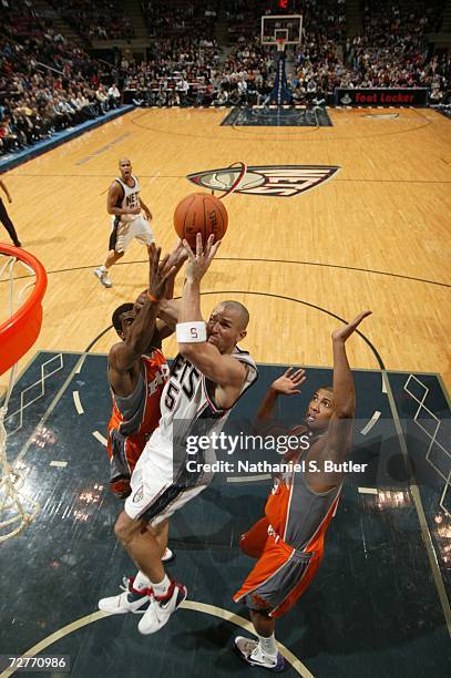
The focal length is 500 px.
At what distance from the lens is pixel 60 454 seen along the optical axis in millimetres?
4086

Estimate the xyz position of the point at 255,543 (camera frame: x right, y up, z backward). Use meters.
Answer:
(0.18, -1.21, -2.94)

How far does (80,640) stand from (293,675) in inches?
46.7

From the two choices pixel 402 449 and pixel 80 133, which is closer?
pixel 402 449

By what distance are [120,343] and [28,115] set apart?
1519 centimetres

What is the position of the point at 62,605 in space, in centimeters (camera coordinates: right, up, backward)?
(-98, -160, -299)

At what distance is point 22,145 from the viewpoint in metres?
14.7

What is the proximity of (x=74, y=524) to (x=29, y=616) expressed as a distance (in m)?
0.67

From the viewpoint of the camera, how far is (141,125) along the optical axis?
18.9 metres

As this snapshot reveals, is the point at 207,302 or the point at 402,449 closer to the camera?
the point at 402,449

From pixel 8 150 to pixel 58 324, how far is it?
10.4 meters

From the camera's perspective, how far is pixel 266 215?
955cm

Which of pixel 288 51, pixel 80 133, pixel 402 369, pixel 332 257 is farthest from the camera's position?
pixel 288 51

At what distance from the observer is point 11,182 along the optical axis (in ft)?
38.9

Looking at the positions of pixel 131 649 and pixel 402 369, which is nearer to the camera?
pixel 131 649

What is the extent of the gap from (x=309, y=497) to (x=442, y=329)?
4137 mm

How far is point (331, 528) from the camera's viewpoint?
3484 millimetres

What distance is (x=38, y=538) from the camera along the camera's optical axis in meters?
3.41

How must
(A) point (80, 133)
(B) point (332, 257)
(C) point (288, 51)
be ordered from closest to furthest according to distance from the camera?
(B) point (332, 257)
(A) point (80, 133)
(C) point (288, 51)

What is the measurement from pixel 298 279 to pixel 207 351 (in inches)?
196

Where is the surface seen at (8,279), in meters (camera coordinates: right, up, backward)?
(-3.07, 0.84, -7.05)

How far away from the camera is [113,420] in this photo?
332 centimetres

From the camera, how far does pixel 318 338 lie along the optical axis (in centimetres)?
568
